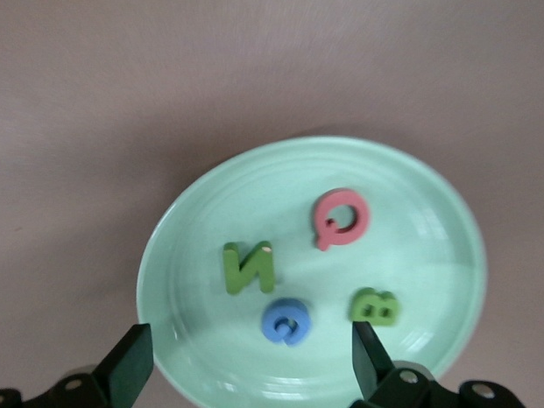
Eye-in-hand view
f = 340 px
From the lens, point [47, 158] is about 18 cm away.
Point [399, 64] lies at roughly 18 cm from the camera.
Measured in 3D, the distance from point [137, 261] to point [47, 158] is 8 cm.
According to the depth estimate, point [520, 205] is 21 cm from the camera.
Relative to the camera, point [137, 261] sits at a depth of 21 cm.
